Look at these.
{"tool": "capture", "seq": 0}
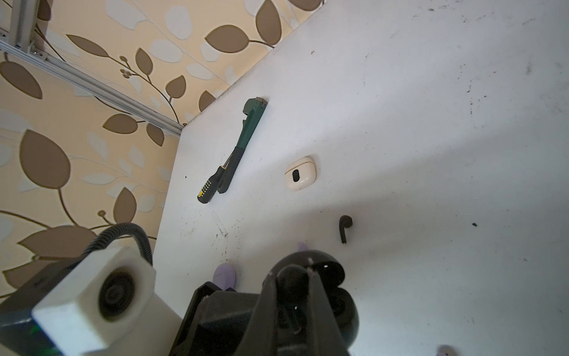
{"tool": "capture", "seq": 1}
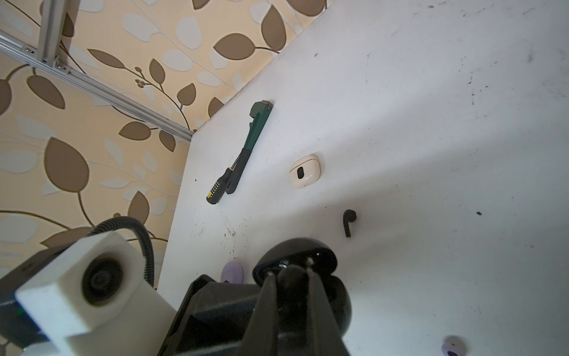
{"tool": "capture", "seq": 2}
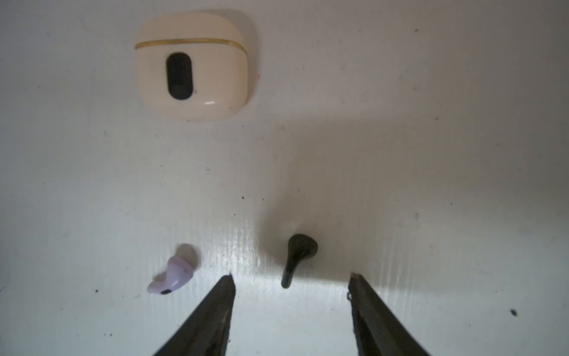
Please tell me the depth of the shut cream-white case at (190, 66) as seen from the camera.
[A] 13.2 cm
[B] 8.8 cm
B
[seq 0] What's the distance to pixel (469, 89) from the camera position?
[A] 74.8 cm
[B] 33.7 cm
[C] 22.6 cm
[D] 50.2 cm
C
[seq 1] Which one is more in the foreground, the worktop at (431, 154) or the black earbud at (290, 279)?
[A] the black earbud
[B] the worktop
A
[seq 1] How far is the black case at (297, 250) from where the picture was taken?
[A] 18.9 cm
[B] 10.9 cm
B
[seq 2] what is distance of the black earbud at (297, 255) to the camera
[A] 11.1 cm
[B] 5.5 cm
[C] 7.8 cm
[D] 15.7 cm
A
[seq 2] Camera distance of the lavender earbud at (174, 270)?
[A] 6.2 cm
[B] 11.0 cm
B
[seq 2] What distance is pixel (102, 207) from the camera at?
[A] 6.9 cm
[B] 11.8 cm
B
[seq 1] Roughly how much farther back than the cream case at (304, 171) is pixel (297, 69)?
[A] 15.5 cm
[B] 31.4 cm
A
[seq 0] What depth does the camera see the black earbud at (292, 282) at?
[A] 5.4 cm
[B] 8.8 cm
B
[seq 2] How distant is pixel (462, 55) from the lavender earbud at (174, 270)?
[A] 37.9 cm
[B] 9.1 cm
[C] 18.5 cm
C
